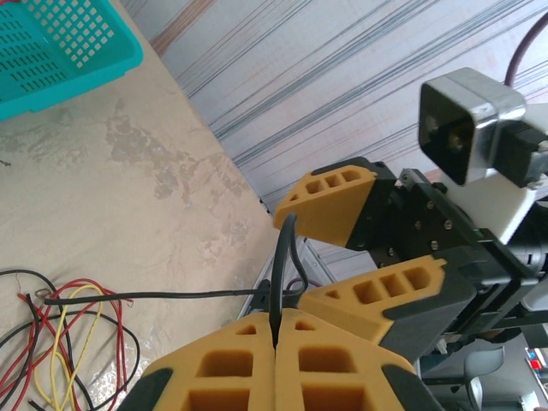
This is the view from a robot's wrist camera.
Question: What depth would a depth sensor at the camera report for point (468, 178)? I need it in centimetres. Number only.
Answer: 16.0

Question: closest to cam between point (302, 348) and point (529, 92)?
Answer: point (302, 348)

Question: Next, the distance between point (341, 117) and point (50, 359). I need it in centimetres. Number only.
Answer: 59.1

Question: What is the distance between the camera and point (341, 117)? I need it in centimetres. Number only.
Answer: 66.4

